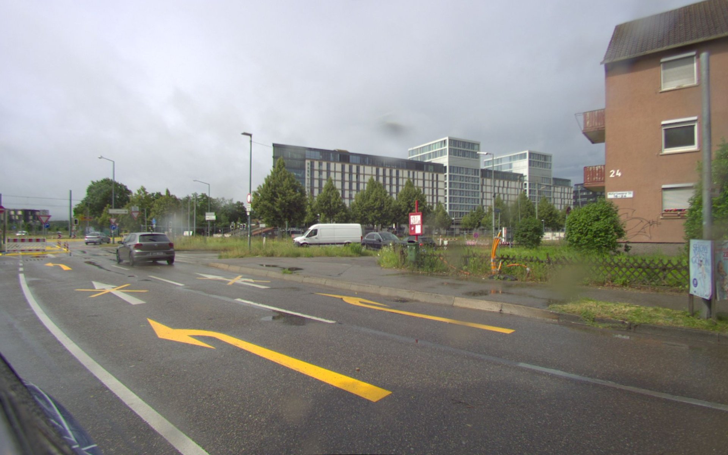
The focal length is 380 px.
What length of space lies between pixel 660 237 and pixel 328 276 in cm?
1526

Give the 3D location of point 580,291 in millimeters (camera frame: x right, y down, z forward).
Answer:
(5531, 1582, 9426)

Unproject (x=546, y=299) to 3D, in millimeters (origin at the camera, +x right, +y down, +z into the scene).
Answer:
(5080, 1924, 10216)

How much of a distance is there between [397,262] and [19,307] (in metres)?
10.9

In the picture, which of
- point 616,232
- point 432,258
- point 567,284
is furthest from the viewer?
point 616,232

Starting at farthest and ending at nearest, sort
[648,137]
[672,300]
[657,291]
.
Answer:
[648,137], [657,291], [672,300]

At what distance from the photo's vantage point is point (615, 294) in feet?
27.7

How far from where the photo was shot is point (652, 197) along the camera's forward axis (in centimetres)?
1697

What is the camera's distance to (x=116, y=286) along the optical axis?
10568 millimetres

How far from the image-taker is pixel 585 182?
780 inches

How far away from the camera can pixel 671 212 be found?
16553 mm

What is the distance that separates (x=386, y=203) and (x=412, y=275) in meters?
64.7

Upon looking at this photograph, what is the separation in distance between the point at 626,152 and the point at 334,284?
15.8 metres

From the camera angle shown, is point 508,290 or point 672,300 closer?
point 672,300

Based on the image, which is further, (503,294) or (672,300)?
(503,294)

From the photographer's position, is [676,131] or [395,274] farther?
[676,131]

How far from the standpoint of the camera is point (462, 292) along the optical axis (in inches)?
466

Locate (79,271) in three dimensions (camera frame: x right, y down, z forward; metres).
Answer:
(-11.28, 1.79, 15.30)

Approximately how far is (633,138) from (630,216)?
3.50 meters

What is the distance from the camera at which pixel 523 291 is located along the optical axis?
34.7 feet

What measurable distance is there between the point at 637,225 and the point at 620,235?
3156mm

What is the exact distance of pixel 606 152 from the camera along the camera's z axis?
1821 cm

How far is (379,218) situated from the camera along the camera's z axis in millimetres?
75392
